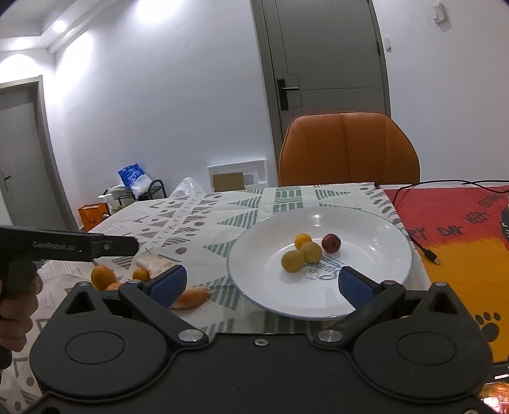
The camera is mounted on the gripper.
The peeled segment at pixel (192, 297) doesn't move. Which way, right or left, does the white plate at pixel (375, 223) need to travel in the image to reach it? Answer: left
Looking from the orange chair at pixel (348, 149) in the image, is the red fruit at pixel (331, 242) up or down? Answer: down
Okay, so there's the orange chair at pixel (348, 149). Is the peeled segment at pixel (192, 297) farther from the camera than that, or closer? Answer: closer
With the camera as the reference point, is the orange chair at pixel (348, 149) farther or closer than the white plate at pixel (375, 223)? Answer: farther
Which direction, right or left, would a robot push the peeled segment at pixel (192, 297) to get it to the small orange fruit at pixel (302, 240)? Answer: right
